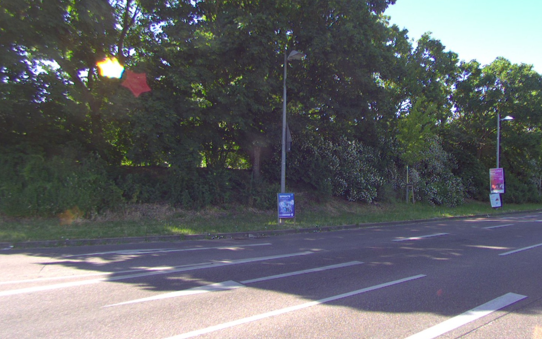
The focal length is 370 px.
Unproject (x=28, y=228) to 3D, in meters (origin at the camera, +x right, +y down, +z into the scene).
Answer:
(-6.94, 1.63, 10.94)

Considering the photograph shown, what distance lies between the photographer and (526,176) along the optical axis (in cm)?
3758

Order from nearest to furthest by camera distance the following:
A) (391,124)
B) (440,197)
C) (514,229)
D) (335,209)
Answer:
(514,229), (335,209), (440,197), (391,124)

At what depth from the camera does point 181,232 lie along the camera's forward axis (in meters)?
11.0

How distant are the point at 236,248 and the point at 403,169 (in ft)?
60.7

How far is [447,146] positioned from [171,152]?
2388 centimetres

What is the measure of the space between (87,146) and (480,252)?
15.0 meters

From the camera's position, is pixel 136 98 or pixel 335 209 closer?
pixel 136 98

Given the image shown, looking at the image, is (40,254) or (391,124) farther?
(391,124)

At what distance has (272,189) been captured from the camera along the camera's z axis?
16.5m

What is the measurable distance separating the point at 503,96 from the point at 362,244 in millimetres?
25844

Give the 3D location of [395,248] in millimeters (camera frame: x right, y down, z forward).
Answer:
(3112, 1900, 9008)

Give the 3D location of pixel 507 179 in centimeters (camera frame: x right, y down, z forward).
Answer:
(1958, 79, 2965)

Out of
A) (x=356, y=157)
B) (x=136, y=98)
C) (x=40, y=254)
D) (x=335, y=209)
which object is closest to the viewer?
(x=40, y=254)

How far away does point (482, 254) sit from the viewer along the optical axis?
810cm

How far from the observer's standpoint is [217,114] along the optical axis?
544 inches

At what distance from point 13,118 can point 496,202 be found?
2689cm

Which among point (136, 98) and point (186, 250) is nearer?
point (186, 250)

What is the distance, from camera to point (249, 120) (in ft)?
46.6

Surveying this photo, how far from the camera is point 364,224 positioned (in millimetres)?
14618

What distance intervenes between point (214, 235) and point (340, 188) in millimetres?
10204

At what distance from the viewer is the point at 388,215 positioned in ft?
54.9

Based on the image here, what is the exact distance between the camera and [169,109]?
496 inches
